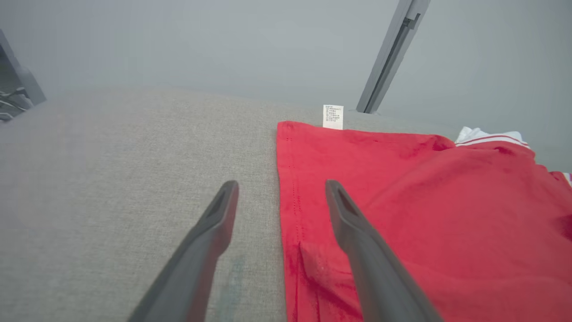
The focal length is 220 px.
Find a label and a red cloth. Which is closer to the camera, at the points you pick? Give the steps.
Label: pixel (332, 110), depth ≈ 27.3 cm
Red cloth: pixel (465, 207), depth ≈ 19.9 cm
Depths: 19.9 < 27.3
Answer: red cloth
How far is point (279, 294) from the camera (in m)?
0.137
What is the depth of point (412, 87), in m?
0.617
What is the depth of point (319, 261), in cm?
13.5
